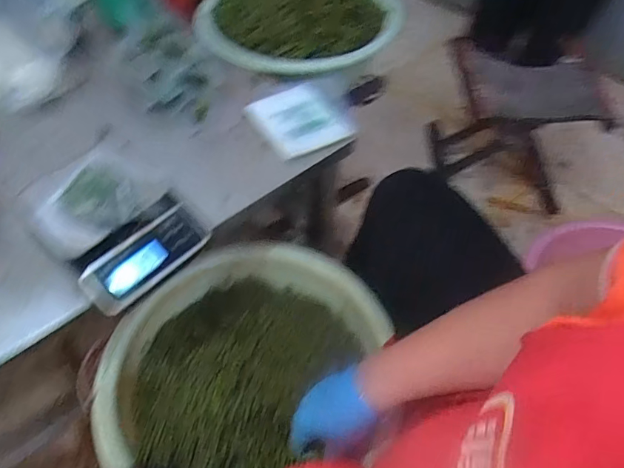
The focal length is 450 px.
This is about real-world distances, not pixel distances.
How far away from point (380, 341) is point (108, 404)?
35.6 centimetres

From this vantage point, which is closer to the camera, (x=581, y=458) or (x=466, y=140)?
(x=581, y=458)

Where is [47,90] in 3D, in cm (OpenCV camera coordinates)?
(-43.4, -23.5, 70.3)

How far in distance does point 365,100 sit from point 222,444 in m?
0.739

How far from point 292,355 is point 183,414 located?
0.526 ft

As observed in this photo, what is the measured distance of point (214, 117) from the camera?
0.686m

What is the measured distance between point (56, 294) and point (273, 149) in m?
0.341

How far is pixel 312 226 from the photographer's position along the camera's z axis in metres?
1.087

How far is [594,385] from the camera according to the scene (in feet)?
0.773

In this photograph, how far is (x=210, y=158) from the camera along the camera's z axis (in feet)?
2.062

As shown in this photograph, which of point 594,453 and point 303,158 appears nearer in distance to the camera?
point 594,453

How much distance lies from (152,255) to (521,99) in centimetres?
86.4

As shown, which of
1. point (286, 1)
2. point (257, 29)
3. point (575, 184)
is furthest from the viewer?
point (575, 184)

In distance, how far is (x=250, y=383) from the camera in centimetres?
58.2

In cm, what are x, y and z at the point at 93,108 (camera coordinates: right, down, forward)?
(-34.1, -19.5, 67.3)

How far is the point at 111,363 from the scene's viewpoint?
0.565 metres

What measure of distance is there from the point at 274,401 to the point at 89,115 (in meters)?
0.509

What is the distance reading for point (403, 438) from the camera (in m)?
0.473

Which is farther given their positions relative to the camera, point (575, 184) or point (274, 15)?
point (575, 184)

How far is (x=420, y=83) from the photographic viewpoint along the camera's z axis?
1.408 m

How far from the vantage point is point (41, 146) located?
2.164 feet

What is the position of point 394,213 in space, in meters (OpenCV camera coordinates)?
(0.123, -0.031, 0.683)

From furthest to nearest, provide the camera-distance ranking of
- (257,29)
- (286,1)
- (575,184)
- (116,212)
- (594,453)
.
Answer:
1. (575,184)
2. (257,29)
3. (286,1)
4. (116,212)
5. (594,453)
